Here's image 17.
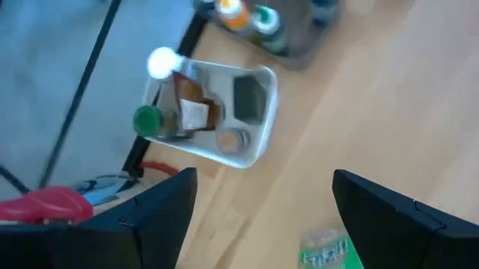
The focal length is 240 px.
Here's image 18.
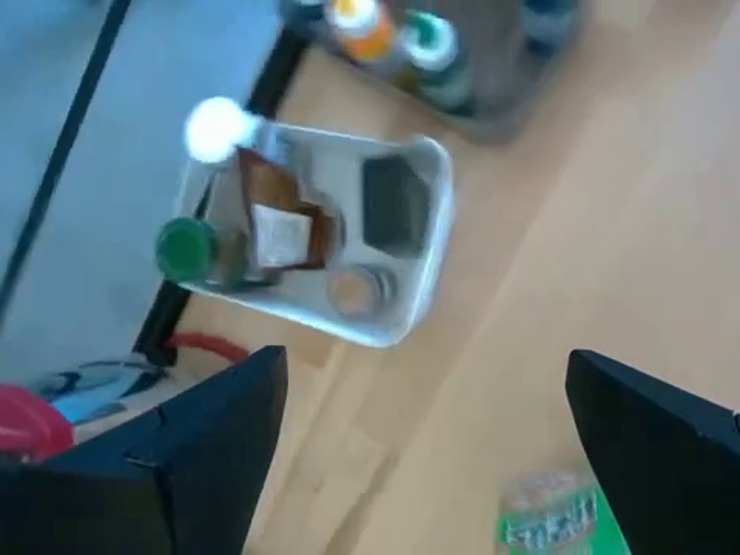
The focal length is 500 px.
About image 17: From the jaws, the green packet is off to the right as seen in the photo.
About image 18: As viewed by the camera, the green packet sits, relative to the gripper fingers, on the right.
